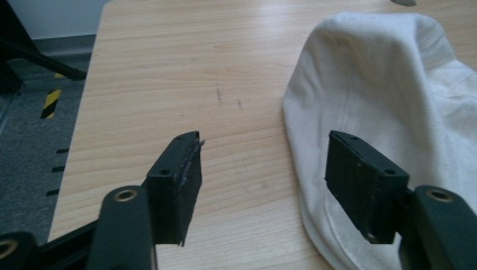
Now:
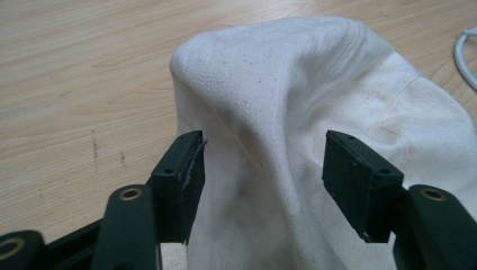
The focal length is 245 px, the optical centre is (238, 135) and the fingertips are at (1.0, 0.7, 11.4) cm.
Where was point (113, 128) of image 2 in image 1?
[231, 85]
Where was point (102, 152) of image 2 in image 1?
[224, 97]
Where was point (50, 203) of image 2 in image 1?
[188, 120]
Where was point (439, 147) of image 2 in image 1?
out of view
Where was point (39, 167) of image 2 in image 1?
[179, 98]
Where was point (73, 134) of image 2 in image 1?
[202, 84]
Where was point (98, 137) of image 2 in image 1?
[220, 89]
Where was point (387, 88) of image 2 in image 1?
[451, 77]
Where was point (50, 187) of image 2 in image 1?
[187, 111]
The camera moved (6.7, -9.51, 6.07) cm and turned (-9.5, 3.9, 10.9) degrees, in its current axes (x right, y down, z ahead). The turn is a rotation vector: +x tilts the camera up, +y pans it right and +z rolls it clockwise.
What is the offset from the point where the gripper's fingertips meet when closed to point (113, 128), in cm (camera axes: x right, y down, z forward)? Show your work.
Match in image 1: (231, 85)
Lens distortion: small
Without the rotation = (231, 85) rotated by (9.5, -3.9, -10.9) degrees = (200, 45)
Shift in x = 200 - 113 = 87 px
Pixels from centre = 200 - 238 = -38 px
Depth = (focal length * move right - pixels from centre * move ahead) / shift = (245 * 6.7 - (-38) * 6.07) / 87 = (1641.5 - (-230.66)) / 87 = 1872.16 / 87 = 21.5 cm
Right of the camera = (x - centre x) * depth / focal length = (113 - 238) * 21.5 / 245 = -11.0 cm
Down from the camera = (y - centre y) * depth / focal length = (128 - 135) * 21.5 / 245 = -0.6 cm
Offset = (right, down, depth) - fingertips = (-11.0, -0.6, 21.5) - (1.0, 0.7, 11.4) = (-12.0, -1.3, 10.1) cm
If I closed now, would that point be between the fingertips? no
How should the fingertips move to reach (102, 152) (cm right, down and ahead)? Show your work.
Match in image 1: (224, 97)
Lens distortion: small
Without the rotation = (224, 97) rotated by (9.5, -3.9, -10.9) degrees = (195, 59)
Shift in x = 195 - 102 = 93 px
Pixels from centre = 195 - 238 = -43 px
Depth = (focal length * move right - pixels from centre * move ahead) / shift = (245 * 6.7 - (-43) * 6.07) / 93 = (1641.5 - (-261.01)) / 93 = 1902.51 / 93 = 20.5 cm
Right of the camera = (x - centre x) * depth / focal length = (102 - 238) * 20.5 / 245 = -11.4 cm
Down from the camera = (y - centre y) * depth / focal length = (152 - 135) * 20.5 / 245 = 1.4 cm
Offset = (right, down, depth) - fingertips = (-11.4, 1.4, 20.5) - (1.0, 0.7, 11.4) = (-12.4, 0.7, 9.1) cm
If I closed now, would that point be between the fingertips? no
